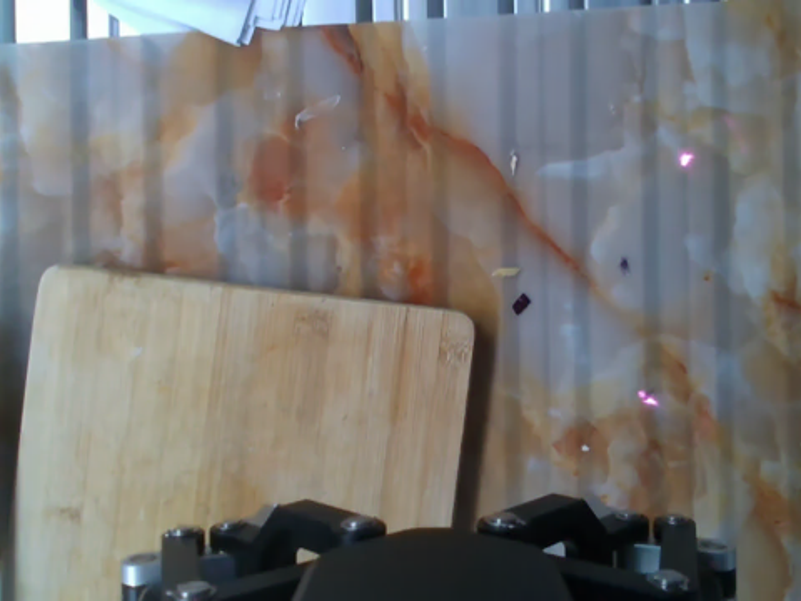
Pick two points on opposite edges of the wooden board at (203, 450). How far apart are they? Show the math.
Physical size ≈ 23.1 cm
Edge pixels: (23, 430), (454, 478)
Apparent size = √((454 − 23)² + (478 − 430)²) = 434 px
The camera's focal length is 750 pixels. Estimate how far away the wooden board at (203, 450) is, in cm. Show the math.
Depth = focal length × physical size / apparent size = 750 × 23.1 / 434 = 39.9 cm
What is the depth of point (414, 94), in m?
0.425
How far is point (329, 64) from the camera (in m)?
0.424
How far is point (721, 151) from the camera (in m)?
0.429
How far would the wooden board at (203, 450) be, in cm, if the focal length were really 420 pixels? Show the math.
Depth = focal length × physical size / apparent size = 420 × 23.1 / 434 = 22.4 cm
